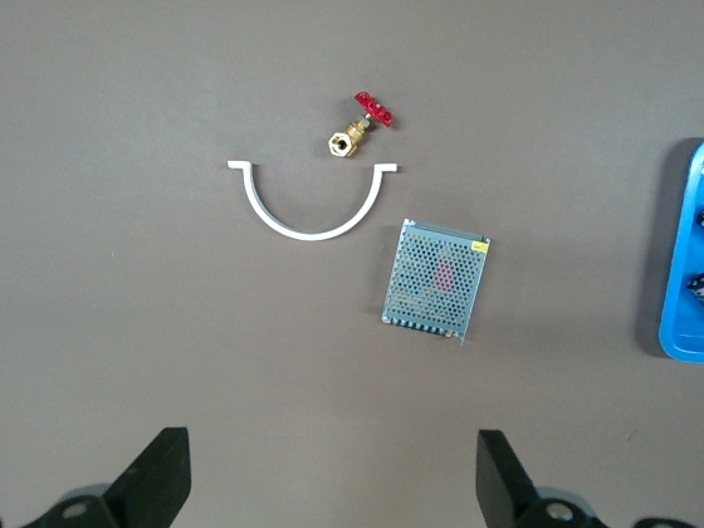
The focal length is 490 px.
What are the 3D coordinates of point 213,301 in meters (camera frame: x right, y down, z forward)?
(-0.177, 0.048, 0.625)

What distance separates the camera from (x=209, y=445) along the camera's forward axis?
25.82 inches

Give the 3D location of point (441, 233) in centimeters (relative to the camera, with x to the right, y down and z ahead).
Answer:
(10.4, -3.5, 55.9)

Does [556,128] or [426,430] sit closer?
[556,128]

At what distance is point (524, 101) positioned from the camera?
0.561 metres

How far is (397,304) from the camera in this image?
0.582 meters

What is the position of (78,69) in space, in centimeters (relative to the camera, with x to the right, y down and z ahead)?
(-33.0, -23.5, 59.5)

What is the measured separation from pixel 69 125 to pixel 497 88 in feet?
1.700

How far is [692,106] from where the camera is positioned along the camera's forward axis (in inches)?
21.55

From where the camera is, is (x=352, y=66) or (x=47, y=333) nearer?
(x=352, y=66)

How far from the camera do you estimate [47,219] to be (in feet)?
2.054

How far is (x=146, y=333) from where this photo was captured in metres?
0.639

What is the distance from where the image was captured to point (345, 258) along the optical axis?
60.4cm

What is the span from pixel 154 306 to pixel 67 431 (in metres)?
0.225

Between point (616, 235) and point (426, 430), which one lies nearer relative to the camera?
point (616, 235)

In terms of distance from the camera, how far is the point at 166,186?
608 millimetres

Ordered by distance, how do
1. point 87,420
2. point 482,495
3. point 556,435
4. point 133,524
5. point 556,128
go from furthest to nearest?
1. point 87,420
2. point 556,435
3. point 556,128
4. point 482,495
5. point 133,524

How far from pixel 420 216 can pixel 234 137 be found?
0.244 metres

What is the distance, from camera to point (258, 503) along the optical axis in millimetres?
663

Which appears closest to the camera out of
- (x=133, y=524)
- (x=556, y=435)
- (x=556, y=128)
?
(x=133, y=524)

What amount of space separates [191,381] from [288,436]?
0.483ft

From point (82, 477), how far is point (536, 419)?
0.623m

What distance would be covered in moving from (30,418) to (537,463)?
0.687 meters
